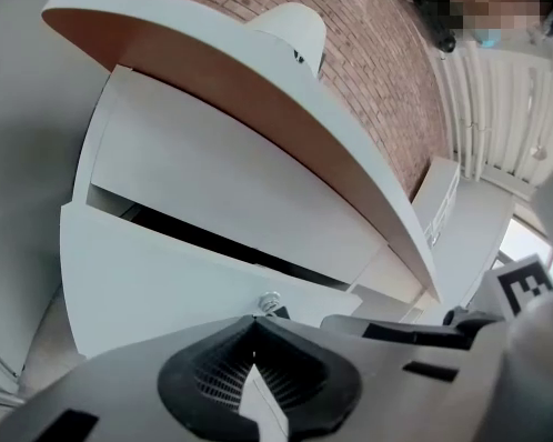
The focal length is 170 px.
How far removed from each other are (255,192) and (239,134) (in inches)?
1.63

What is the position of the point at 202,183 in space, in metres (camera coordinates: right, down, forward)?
(-0.049, -0.026, 0.104)

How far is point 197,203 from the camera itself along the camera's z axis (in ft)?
0.354

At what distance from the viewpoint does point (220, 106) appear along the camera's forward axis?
0.085 m

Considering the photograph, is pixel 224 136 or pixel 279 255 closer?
pixel 224 136

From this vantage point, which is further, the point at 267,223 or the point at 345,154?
the point at 267,223

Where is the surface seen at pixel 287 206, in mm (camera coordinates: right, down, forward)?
(9, -12, 134)

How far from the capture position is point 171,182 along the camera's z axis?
0.096m

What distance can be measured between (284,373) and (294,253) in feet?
0.336

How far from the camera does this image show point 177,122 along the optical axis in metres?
0.083

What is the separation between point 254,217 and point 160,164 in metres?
0.076

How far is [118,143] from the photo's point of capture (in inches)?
2.84

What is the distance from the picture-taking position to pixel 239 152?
0.345 feet

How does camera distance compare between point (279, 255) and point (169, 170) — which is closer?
point (169, 170)

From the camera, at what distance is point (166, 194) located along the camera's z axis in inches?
3.83

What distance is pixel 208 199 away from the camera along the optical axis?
11.0 centimetres

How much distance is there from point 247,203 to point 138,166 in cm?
7.9

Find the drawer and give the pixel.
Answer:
[164, 273]
